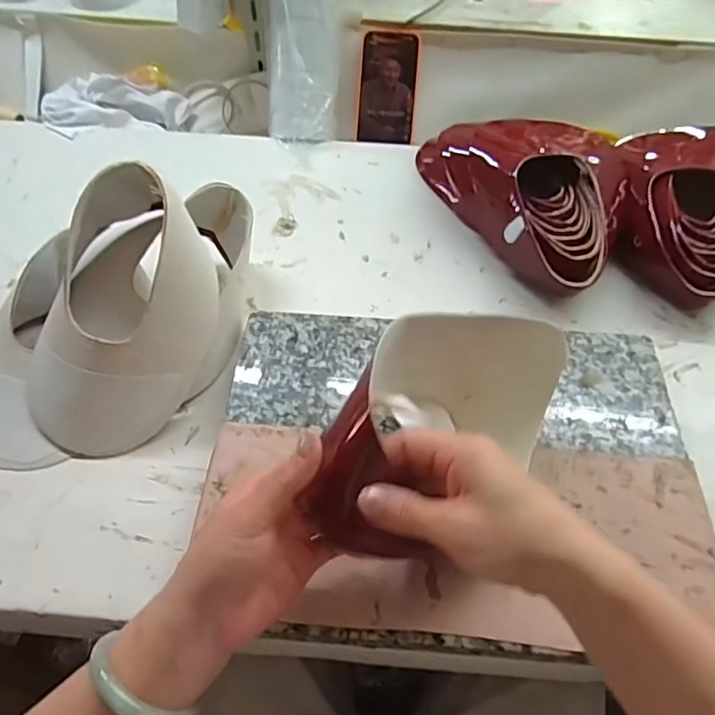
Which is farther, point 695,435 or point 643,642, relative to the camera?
point 695,435

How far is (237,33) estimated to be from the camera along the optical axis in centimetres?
80.0

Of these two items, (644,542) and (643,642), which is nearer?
(643,642)

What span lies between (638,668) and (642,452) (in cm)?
21.5

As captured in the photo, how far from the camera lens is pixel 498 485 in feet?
0.922

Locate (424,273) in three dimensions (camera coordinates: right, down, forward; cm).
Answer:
(7.3, -9.1, 61.0)

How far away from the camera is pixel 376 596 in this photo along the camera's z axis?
1.257 ft

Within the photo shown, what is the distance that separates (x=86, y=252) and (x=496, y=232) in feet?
1.318

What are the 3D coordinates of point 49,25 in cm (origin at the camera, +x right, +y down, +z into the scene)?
(-44.8, -48.2, 81.8)

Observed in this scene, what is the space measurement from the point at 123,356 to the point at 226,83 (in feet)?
1.731

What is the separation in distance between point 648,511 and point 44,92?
0.973 metres

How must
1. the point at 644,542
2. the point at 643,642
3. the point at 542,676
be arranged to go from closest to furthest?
the point at 643,642, the point at 644,542, the point at 542,676

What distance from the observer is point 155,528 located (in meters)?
0.440

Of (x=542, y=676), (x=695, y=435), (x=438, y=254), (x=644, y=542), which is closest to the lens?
(x=644, y=542)

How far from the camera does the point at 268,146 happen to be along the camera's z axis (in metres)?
0.739

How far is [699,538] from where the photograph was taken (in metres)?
0.411

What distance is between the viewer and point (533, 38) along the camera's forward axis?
764 mm

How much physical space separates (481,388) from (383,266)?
0.253m

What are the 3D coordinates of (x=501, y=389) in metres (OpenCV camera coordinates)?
(0.104, 0.023, 0.407)

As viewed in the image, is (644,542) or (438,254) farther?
(438,254)

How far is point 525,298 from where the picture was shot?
0.594 meters

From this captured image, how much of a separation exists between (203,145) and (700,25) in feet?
2.308

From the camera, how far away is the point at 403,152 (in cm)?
75.1
